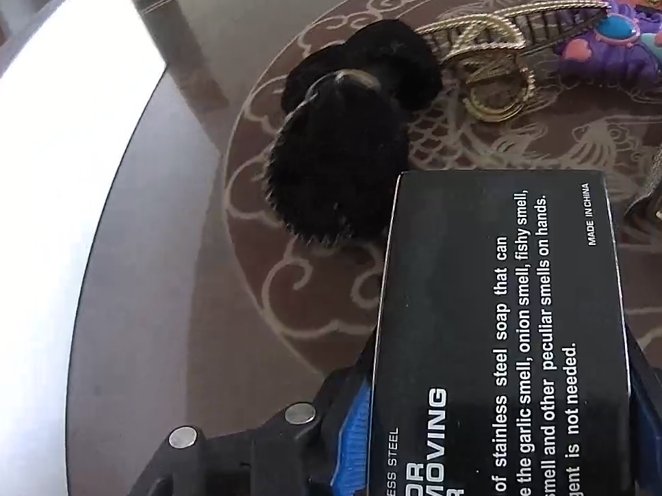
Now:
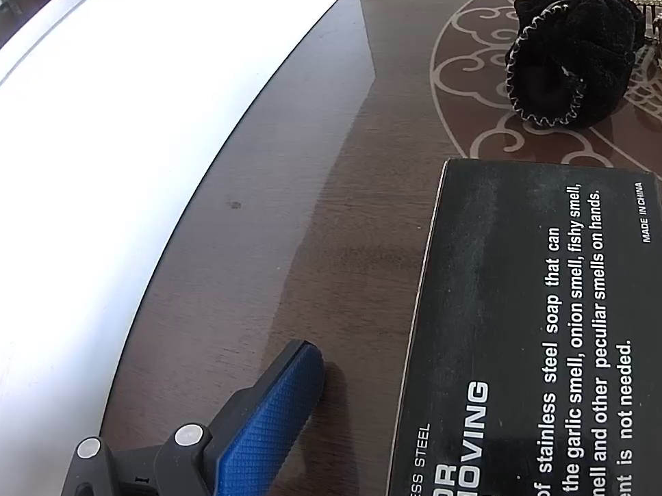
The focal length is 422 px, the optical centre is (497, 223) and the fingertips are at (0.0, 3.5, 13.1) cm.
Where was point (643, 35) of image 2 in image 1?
[438, 85]
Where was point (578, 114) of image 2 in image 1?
[358, 234]
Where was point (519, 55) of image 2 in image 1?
[276, 165]
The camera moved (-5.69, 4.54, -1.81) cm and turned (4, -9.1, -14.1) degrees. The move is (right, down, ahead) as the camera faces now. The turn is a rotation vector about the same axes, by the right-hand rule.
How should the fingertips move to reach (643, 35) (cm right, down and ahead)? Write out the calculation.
Match in image 1: (438, 85)
Lens distortion: too large to triangulate
Depth ≈ 18.6 cm
Right of the camera ≈ 7.3 cm
Down from the camera ≈ -9.3 cm
Offset = (right, down, depth) - fingertips = (7.3, -9.3, 18.6) - (0.0, 3.5, 13.1) = (7.3, -12.8, 5.5) cm
Would closing now pinch that exact spot? no
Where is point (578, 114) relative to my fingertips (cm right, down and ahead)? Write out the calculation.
Match in image 1: (358, 234)
Lens distortion: small
Corrected for the turn = (358, 234) rotated by (-4, 9.1, 14.1) degrees = (426, 237)
Shift in x = 426 - 578 = -152 px
Pixels from centre = 426 - 497 = -71 px
Depth = (focal length * move right - pixels from centre * move ahead) / shift = (422 * (-5.69) - (-71) * (-1.81)) / (-152) = (-2401.18 - 128.51) / (-152) = -2529.69 / (-152) = 16.6 cm
Right of the camera ≈ 3.3 cm
Down from the camera ≈ -4.4 cm
Offset = (right, down, depth) - fingertips = (3.3, -4.4, 16.6) - (0.0, 3.5, 13.1) = (3.3, -7.9, 3.5) cm
Would closing now pinch that exact spot? no
